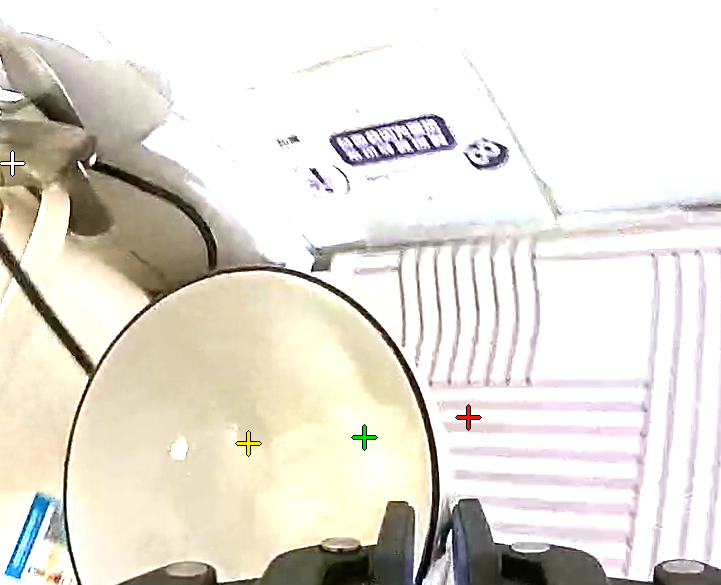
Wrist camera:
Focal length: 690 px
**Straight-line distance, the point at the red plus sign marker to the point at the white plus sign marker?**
approximately 24.1 cm

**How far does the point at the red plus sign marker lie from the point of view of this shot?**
approximately 30.5 cm

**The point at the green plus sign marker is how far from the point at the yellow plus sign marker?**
approximately 3.5 cm

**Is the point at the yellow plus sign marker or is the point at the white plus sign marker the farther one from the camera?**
the point at the white plus sign marker

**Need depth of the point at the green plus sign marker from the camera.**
approximately 17.8 cm

